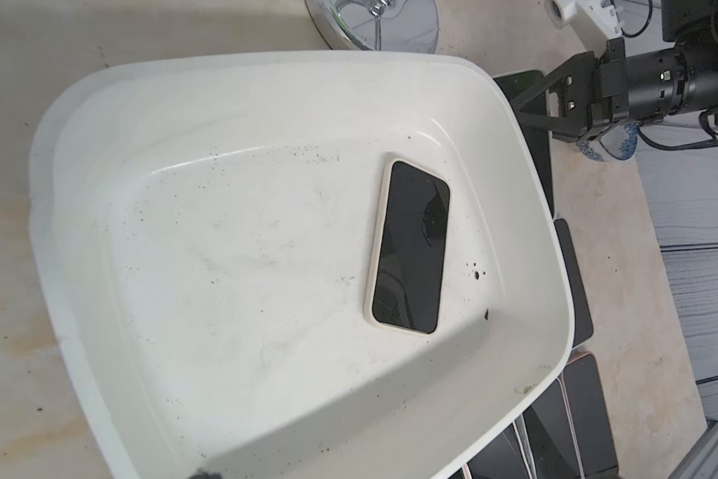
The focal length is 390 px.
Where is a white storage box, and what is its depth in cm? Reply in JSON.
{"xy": [64, 166], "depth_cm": 17.8}
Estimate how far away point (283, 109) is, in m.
0.29
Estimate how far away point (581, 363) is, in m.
0.48
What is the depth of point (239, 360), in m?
0.28
